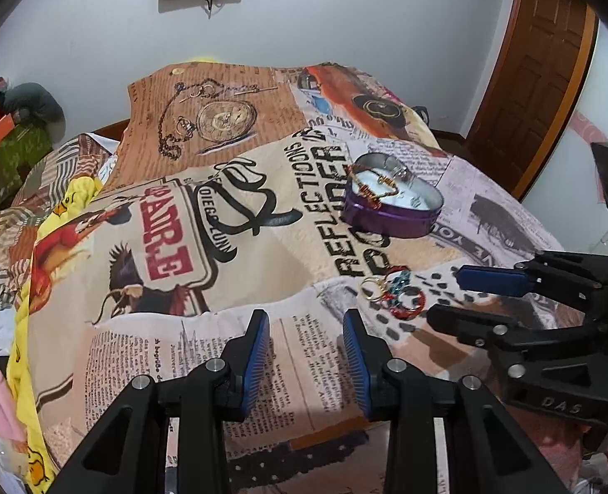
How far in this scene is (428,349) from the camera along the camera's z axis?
0.141 m

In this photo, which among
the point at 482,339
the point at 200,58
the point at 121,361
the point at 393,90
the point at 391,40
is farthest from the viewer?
the point at 393,90

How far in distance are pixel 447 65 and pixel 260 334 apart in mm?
2106

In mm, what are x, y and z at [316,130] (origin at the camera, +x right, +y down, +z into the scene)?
(21, -194, 392)

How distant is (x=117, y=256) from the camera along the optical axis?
7.17 inches

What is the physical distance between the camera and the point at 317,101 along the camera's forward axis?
56.6 cm

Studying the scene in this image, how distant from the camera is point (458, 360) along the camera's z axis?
131 millimetres

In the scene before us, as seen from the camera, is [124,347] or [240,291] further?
[240,291]

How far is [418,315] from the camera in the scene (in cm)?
16.2

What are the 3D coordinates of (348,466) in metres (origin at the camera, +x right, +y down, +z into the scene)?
(0.021, 0.106, 0.088)

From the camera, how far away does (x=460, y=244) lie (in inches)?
8.77

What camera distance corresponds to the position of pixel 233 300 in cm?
18.0

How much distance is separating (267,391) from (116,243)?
187mm

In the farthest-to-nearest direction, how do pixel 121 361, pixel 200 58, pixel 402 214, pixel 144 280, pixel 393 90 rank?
pixel 393 90 → pixel 200 58 → pixel 402 214 → pixel 144 280 → pixel 121 361

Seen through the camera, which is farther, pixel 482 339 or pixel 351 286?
pixel 351 286

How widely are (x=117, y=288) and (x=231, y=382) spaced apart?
15.2cm

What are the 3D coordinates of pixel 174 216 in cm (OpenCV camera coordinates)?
(-12.1, -2.9, 21.6)

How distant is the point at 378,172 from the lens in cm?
26.5

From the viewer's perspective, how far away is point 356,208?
21.5 cm

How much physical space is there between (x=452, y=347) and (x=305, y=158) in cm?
23.9

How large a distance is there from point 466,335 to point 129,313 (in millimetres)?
213

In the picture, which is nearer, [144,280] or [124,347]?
[124,347]

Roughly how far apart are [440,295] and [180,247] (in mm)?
218
